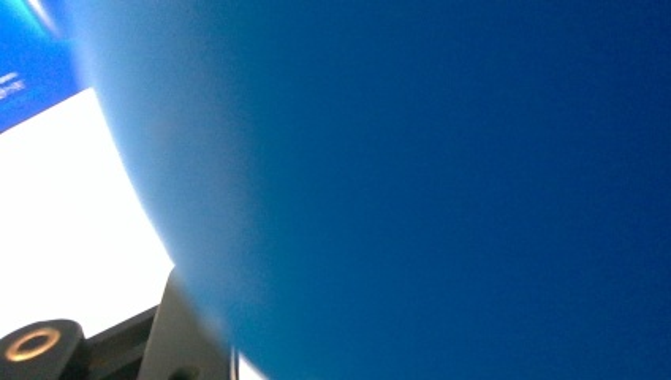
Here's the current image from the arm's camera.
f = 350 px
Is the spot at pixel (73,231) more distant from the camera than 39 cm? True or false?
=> false
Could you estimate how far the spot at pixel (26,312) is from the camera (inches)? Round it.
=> 8 in
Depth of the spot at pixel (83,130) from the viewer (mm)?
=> 296 mm
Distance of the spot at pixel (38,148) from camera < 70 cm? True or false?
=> true
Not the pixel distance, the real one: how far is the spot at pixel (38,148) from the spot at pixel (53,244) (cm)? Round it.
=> 10 cm
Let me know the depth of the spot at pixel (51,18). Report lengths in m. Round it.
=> 0.28 m
